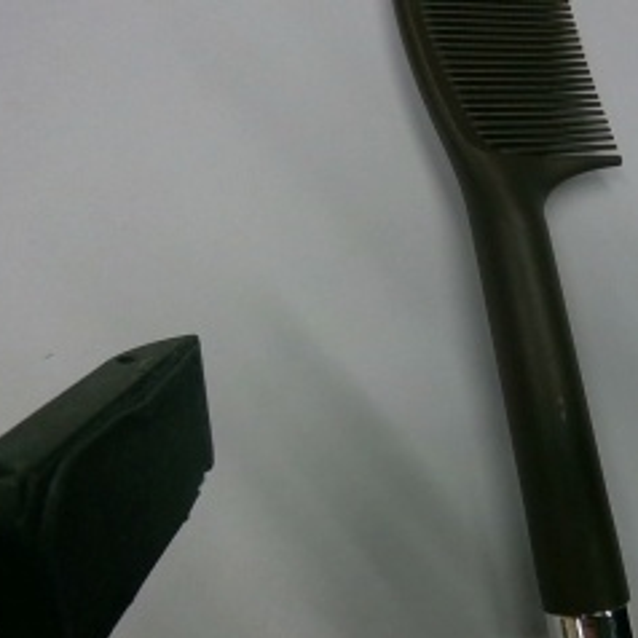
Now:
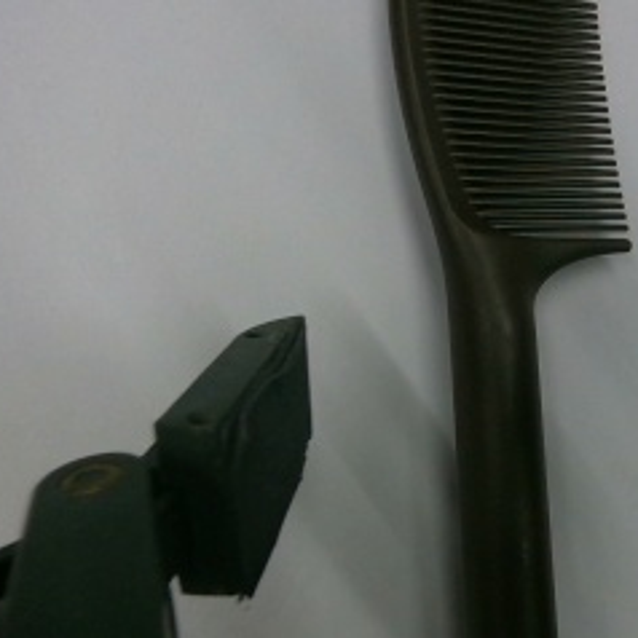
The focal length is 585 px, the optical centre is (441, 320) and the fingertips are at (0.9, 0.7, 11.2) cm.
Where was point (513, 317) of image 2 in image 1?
[527, 223]
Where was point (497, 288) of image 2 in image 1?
[508, 195]
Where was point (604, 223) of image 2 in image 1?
[594, 142]
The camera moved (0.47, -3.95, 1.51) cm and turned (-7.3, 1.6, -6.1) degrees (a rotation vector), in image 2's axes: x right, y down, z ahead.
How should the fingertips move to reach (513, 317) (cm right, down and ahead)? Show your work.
Same point in image 1: (527, 223)
Lens distortion: small
With the camera's turn undone = (527, 223) rotated by (7.3, -1.6, 6.1) degrees = (527, 154)
Parallax in y = 154 - 317 = -163 px
Pixels from centre = 154 - 320 = -166 px
Depth = (focal length * move down - pixels from centre * move ahead) / parallax = (585 * (-3.95) - (-166) * 1.51) / (-163) = (-2310.75 - (-250.66)) / (-163) = -2060.09 / (-163) = 12.6 cm
Right of the camera = (x - centre x) * depth / focal length = (513 - 441) * 12.6 / 585 = 1.6 cm
Down from the camera = (y - centre y) * depth / focal length = (317 - 320) * 12.6 / 585 = -0.1 cm
From the fingertips = (right, down, depth) - fingertips = (1.6, -0.1, 12.6) - (0.9, 0.7, 11.2) = (0.7, -0.8, 1.4) cm
If I closed now, would that point be between the fingertips? no
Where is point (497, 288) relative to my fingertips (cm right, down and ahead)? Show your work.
Same point in image 1: (508, 195)
Lens distortion: small
With the camera's turn undone = (508, 195) rotated by (7.3, -1.6, 6.1) degrees = (511, 122)
Parallax in y = 122 - 288 = -166 px
Pixels from centre = 122 - 320 = -198 px
Depth = (focal length * move down - pixels from centre * move ahead) / parallax = (585 * (-3.95) - (-198) * 1.51) / (-166) = (-2310.75 - (-298.98)) / (-166) = -2011.77 / (-166) = 12.1 cm
Right of the camera = (x - centre x) * depth / focal length = (497 - 441) * 12.1 / 585 = 1.2 cm
Down from the camera = (y - centre y) * depth / focal length = (288 - 320) * 12.1 / 585 = -0.7 cm
From the fingertips = (right, down, depth) - fingertips = (1.2, -0.7, 12.1) - (0.9, 0.7, 11.2) = (0.3, -1.4, 0.9) cm
If I closed now, would that point be between the fingertips? maybe
